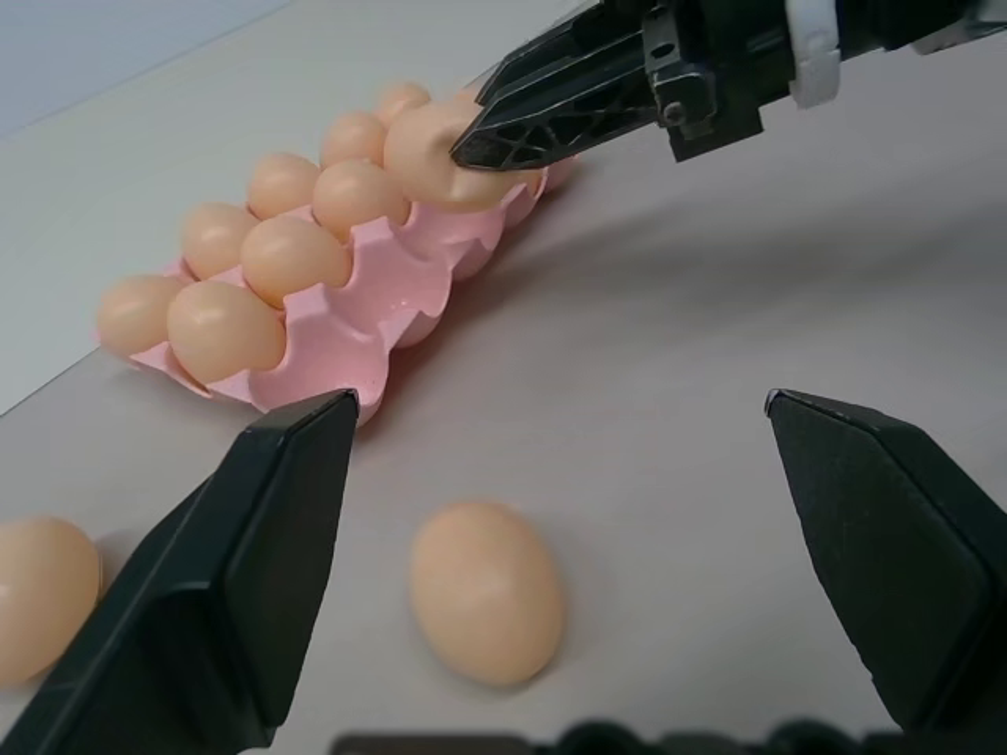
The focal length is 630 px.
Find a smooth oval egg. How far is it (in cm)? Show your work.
Pixel: (131, 321)
Opposite edges: (120, 355), (149, 275)
Span in pixels = sqrt((149 - 120)^2 + (355 - 275)^2) = 85 px
Real span ≈ 3.4 cm
Distance from the camera = focal length * real span / span in pixels = 630 * 3.4 / 85 = 25.2 cm
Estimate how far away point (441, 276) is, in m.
0.25
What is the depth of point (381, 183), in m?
0.28
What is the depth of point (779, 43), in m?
0.17
